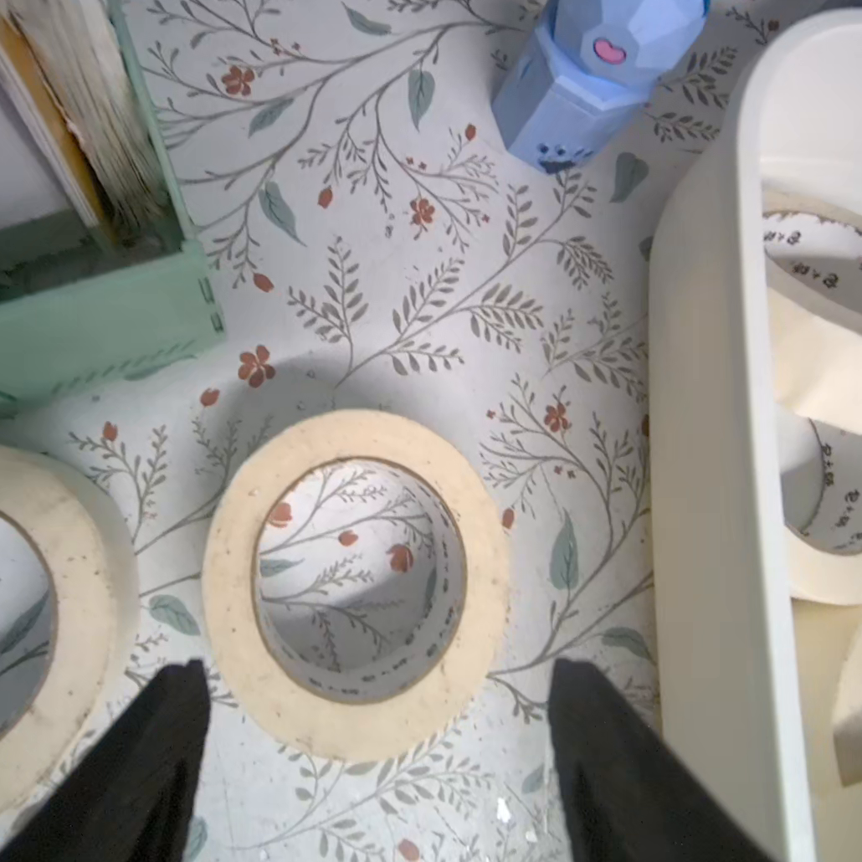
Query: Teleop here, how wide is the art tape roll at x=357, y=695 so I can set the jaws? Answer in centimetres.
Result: 11.1 centimetres.
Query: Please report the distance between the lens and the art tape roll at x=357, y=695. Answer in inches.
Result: 7.9 inches.
